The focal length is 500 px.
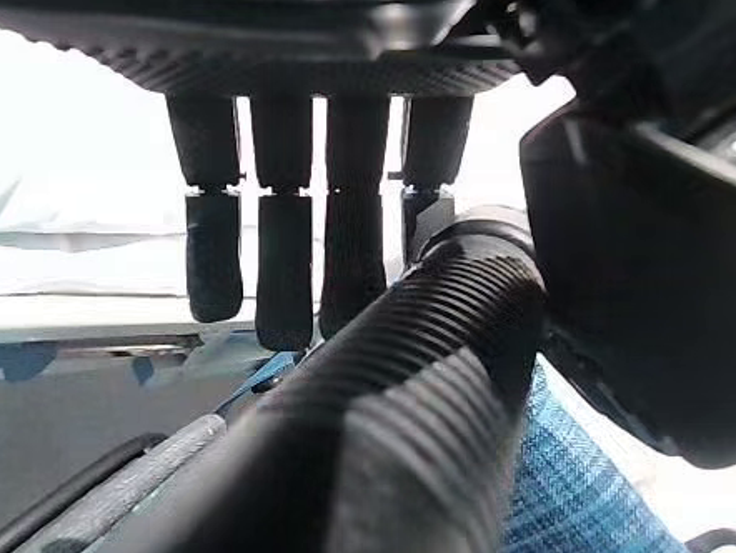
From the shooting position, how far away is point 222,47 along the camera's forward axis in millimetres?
56

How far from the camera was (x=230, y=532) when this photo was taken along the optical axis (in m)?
0.039

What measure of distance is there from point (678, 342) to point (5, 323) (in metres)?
0.322

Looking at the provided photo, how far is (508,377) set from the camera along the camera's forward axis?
0.222 feet

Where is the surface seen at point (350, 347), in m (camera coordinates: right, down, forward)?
(-0.002, 0.009, 0.063)

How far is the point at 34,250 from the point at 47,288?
0.027 metres

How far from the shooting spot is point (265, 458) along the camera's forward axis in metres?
0.046

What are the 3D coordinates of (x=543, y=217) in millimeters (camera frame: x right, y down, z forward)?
(22, -8, 66)

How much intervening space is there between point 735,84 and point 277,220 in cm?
9.7

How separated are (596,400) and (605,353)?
0.010 meters

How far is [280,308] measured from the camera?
0.444ft

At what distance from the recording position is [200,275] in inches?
5.08

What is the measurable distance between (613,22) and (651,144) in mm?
12

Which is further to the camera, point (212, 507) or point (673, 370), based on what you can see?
point (673, 370)

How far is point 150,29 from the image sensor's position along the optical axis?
0.052 meters

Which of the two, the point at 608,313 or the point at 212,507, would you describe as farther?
the point at 608,313

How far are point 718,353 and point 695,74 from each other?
29 millimetres

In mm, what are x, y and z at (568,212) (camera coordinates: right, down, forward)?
(24, -8, 63)

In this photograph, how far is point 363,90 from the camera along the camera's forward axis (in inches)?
2.84

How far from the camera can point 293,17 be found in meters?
0.052

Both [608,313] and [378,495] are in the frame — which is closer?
[378,495]
